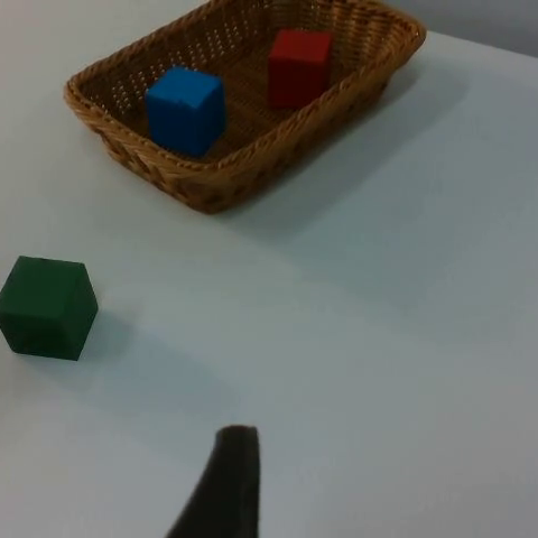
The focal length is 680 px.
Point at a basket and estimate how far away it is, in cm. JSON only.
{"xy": [224, 38], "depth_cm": 67.6}
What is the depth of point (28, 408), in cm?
45.2
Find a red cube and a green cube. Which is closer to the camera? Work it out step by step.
Red cube: pixel (299, 61), depth ≈ 59.3 cm
Green cube: pixel (45, 308), depth ≈ 44.7 cm
Comparison: 44.7 < 59.3
Answer: green cube
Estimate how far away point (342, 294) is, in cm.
50.0
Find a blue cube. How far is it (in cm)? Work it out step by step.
Pixel: (187, 100)
Endpoints: (146, 101), (226, 121)
Apparent span = sqrt((226 - 146)^2 + (121 - 101)^2) = 82 px
Physical span ≈ 7.3 cm
Distance from the camera = focal length * physical span / apparent span = 680 * 7.3 / 82 = 60.5 cm
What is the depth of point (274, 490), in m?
0.405
